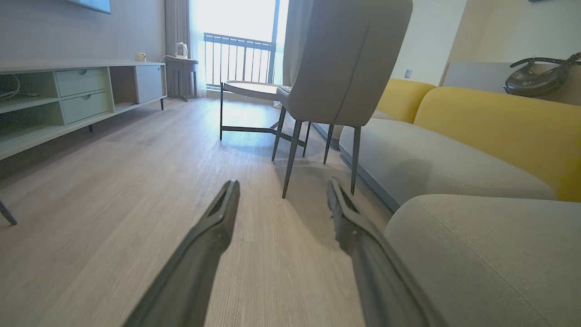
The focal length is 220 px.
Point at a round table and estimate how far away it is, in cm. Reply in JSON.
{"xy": [248, 88], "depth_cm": 154.6}
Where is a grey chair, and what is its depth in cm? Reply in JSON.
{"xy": [341, 67], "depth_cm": 92.3}
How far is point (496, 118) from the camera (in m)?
1.30
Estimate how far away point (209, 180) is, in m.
1.25
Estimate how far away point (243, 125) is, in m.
2.26
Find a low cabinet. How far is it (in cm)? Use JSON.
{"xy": [67, 95], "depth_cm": 123.6}
